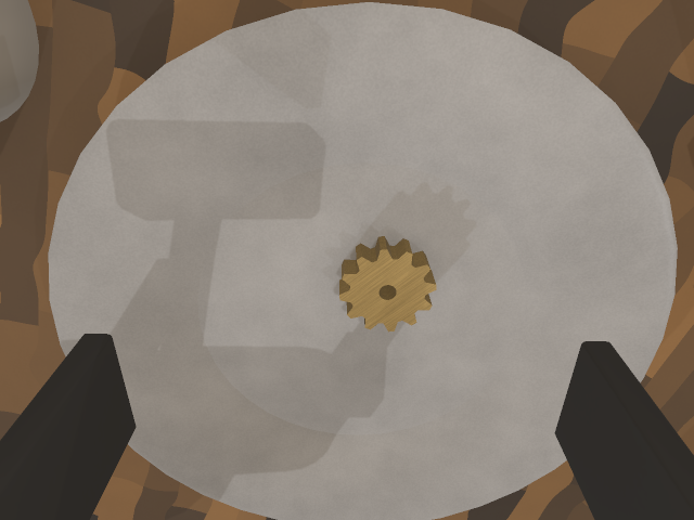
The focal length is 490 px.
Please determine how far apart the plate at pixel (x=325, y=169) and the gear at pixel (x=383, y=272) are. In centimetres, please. 4.2 centimeters
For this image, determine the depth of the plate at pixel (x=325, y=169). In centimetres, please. 17.2 centimeters
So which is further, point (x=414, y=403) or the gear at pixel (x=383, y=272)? point (x=414, y=403)
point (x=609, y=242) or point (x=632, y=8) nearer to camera point (x=632, y=8)
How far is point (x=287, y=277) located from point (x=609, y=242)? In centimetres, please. 12.0 centimeters
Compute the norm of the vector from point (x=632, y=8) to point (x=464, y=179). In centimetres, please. 7.2 centimeters
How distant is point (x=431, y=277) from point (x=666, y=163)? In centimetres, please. 9.3 centimeters
